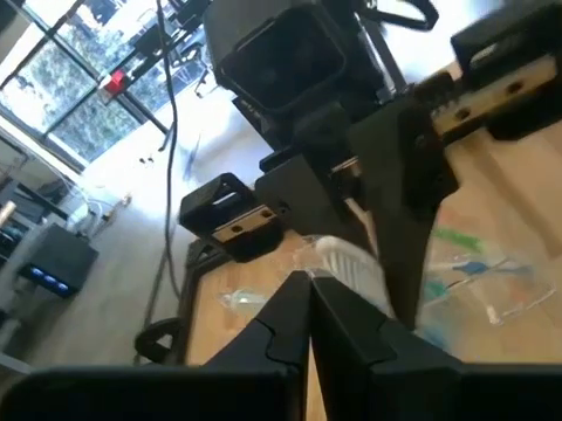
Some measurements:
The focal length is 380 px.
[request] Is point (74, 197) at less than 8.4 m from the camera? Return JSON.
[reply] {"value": true}
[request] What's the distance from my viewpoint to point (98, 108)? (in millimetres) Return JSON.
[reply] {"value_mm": 4342}
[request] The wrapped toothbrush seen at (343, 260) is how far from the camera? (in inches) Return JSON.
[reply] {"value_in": 4.4}
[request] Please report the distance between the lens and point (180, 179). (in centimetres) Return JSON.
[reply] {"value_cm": 346.9}
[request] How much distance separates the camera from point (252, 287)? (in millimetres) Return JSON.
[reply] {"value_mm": 571}
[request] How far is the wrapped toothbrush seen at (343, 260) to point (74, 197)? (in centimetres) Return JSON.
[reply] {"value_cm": 494.3}
